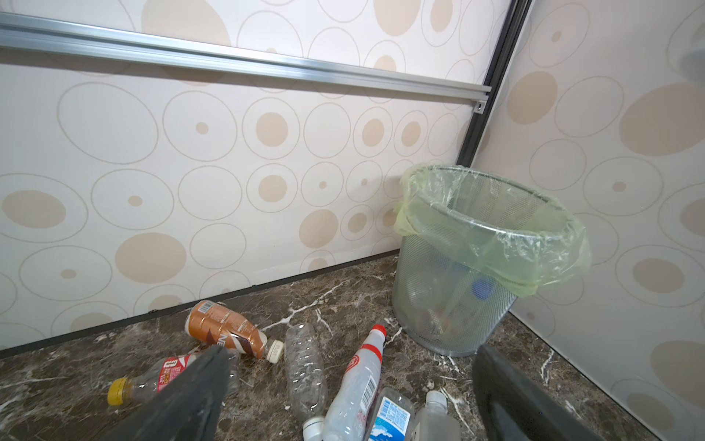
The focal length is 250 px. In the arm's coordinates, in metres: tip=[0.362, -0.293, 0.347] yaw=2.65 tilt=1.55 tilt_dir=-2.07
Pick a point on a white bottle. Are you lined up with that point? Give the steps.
White bottle: pixel (346, 418)
Spot straight below the gripper: below the image
Offset right in the image ≈ 0.038 m
Offset up in the image ≈ 0.110 m
Image right, in the arm's axes = (cos(yaw), sin(yaw)) = (cos(2.65), sin(2.65)) = (-0.882, 0.472)
Image up, in the arm's axes = (-sin(yaw), cos(yaw)) = (-0.472, -0.882)
Move = offset right × image right + offset up × image up = 0.038 × (-0.882, 0.472) + 0.110 × (-0.472, -0.882) = (-0.085, -0.079) m
Goal = tip + move = (0.362, -0.293) + (-0.085, -0.079) = (0.277, -0.372) m
Distance to move = √((-0.085)² + (-0.079)²) = 0.116 m
Lined up (within 0.02 m)? 0.116 ≥ 0.02, so no
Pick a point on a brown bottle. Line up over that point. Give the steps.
Brown bottle: pixel (216, 325)
Spot straight below the gripper: below the image
Offset right in the image ≈ -0.179 m
Offset up in the image ≈ 0.229 m
Image right, in the arm's axes = (cos(yaw), sin(yaw)) = (cos(2.65), sin(2.65)) = (-0.882, 0.472)
Image up, in the arm's axes = (-sin(yaw), cos(yaw)) = (-0.472, -0.882)
Move = offset right × image right + offset up × image up = -0.179 × (-0.882, 0.472) + 0.229 × (-0.472, -0.882) = (0.050, -0.286) m
Goal = tip + move = (0.362, -0.293) + (0.050, -0.286) = (0.412, -0.579) m
Distance to move = √(0.050² + (-0.286)²) = 0.290 m
Lined up already (within 0.02 m)? 0.290 ≥ 0.02, so no
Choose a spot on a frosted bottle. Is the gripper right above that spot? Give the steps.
Frosted bottle: pixel (307, 386)
Spot straight below the gripper: below the image
Offset right in the image ≈ -0.018 m
Offset up in the image ≈ 0.156 m
Image right, in the arm's axes = (cos(yaw), sin(yaw)) = (cos(2.65), sin(2.65)) = (-0.882, 0.472)
Image up, in the arm's axes = (-sin(yaw), cos(yaw)) = (-0.472, -0.882)
Move = offset right × image right + offset up × image up = -0.018 × (-0.882, 0.472) + 0.156 × (-0.472, -0.882) = (-0.058, -0.146) m
Goal = tip + move = (0.362, -0.293) + (-0.058, -0.146) = (0.304, -0.439) m
Distance to move = √((-0.058)² + (-0.146)²) = 0.157 m
Lined up (within 0.02 m)? 0.157 ≥ 0.02, so no
